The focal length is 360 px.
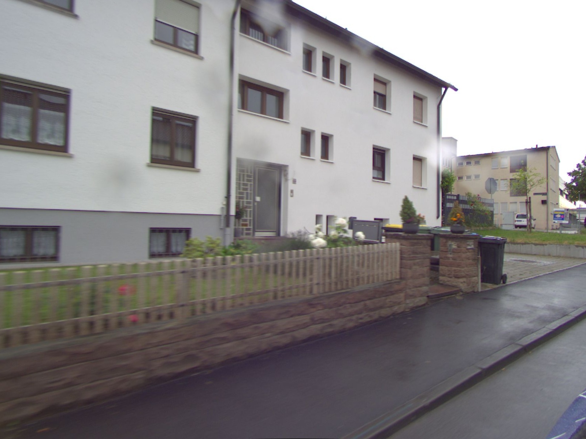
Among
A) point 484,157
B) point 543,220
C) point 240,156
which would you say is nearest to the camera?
point 240,156

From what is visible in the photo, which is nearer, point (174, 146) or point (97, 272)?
point (97, 272)

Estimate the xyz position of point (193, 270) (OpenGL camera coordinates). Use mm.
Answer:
(-1637, -812, -6030)

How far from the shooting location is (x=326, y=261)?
5.15 metres

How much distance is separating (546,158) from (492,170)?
278 inches

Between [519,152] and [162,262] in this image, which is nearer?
[162,262]

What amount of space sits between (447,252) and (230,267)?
151 inches

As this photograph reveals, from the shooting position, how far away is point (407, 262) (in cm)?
515

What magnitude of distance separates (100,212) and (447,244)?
681 centimetres

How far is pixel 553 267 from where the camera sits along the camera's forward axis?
9.64 meters

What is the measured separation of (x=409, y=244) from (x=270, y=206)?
6.51 meters

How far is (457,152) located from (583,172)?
33.6m

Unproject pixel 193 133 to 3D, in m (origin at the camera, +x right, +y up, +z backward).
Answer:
(-2.42, 2.03, -8.92)

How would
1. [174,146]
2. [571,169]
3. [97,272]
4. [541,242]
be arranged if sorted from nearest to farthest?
[97,272], [174,146], [541,242], [571,169]

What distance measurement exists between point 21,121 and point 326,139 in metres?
8.42

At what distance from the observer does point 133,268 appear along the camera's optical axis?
5962 mm

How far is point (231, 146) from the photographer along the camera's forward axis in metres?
9.36

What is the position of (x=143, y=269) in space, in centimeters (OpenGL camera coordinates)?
(-240, -78, -589)

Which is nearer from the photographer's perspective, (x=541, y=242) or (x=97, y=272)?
(x=97, y=272)

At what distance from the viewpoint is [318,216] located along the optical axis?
12.2 m

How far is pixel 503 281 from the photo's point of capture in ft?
24.2

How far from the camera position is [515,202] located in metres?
52.9

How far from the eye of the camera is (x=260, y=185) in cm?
1092
